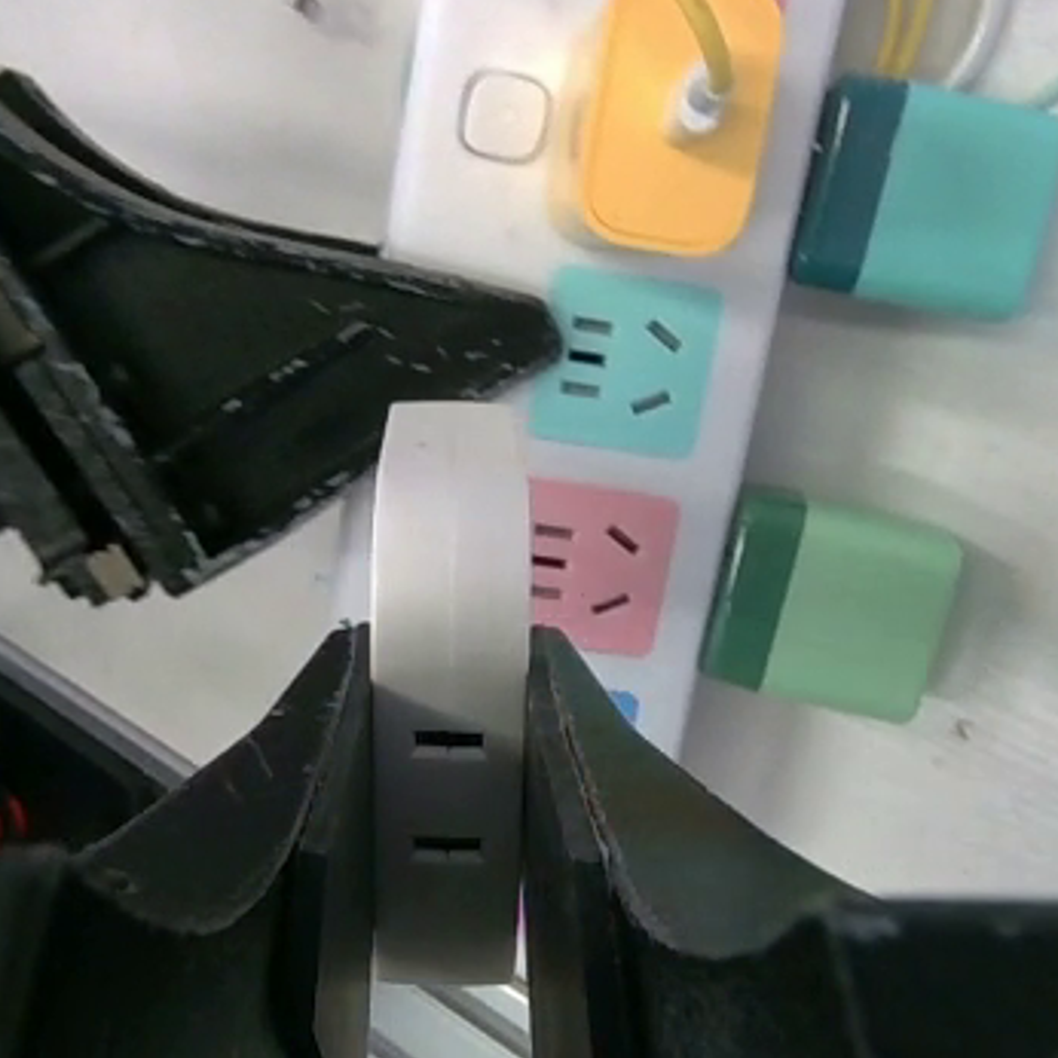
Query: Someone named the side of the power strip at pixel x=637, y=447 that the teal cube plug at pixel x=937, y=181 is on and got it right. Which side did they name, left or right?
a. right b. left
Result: a.
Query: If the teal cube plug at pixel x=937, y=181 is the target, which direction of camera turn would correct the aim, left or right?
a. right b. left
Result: a.
